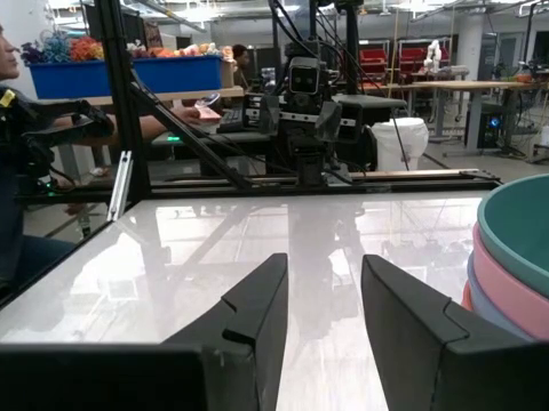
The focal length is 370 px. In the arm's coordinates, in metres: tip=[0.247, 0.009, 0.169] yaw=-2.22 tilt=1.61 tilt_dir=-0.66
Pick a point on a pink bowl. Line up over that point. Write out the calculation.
Pink bowl: at (536, 314)
Going straight down, the gripper lands: below the image
Offset right in the image: about 0.094 m
Offset up in the image: about 0.035 m
Image right, in the arm's axes = (cos(yaw), sin(yaw)) = (cos(-2.22), sin(-2.22)) = (-0.605, -0.797)
Image up, in the arm's axes = (-sin(yaw), cos(yaw)) = (0.797, -0.605)
Move = offset right * image right + offset up * image up = 0.094 * (-0.605, -0.797) + 0.035 * (0.797, -0.605) = (-0.029, -0.096) m
New position = tip + move = (0.247, 0.009) + (-0.029, -0.096) = (0.218, -0.087) m
Distance to move = sqrt((-0.029)^2 + (-0.096)^2) = 0.100 m
Lined up already (within 0.02 m)? 0.100 >= 0.02, so no
